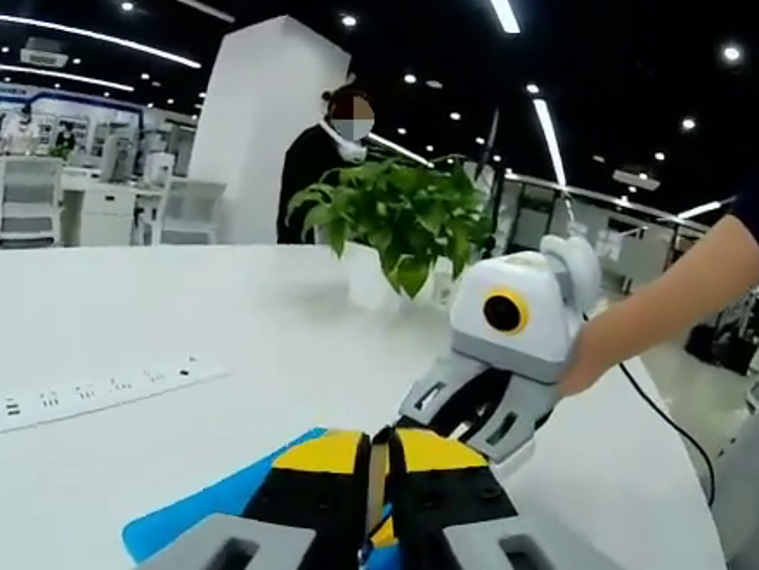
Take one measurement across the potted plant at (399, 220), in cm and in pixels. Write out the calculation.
Physical span ≈ 29.9 cm
Opposite edges: (342, 257), (468, 178)
Apparent span = sqrt((468 - 342)^2 + (257 - 178)^2) = 149 px
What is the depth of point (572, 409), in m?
0.433
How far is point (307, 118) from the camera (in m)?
3.313
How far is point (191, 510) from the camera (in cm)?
14.3
